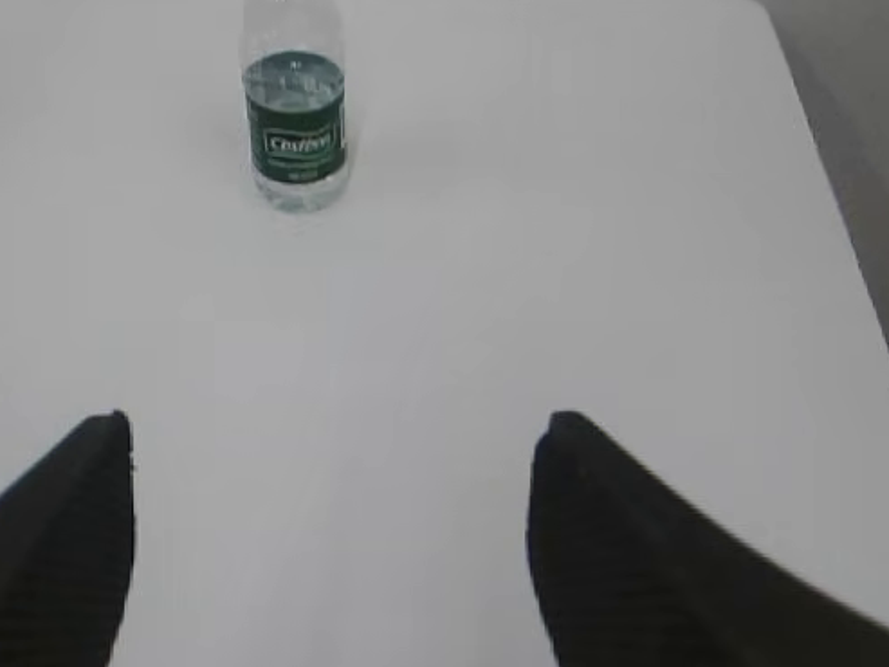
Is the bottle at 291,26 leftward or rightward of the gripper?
left

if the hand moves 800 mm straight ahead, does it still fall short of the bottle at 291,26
No.

